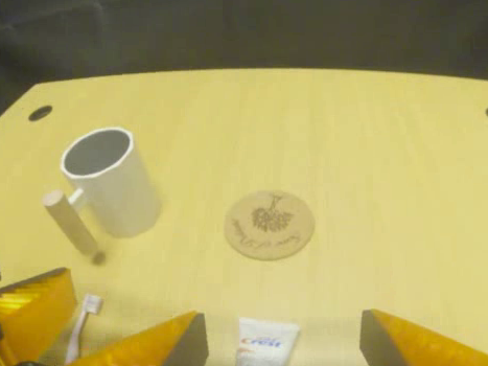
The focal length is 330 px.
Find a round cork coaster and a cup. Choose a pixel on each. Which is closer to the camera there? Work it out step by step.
Round cork coaster: at (269, 222), depth ~ 31.8 cm
Cup: at (87, 164), depth ~ 28.3 cm
Depths: 28.3 < 31.8
Closer: cup
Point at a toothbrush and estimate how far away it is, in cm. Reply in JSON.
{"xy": [92, 302], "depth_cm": 23.4}
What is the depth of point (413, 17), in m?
0.563
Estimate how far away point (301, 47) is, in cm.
63.6
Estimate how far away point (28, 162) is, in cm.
39.0
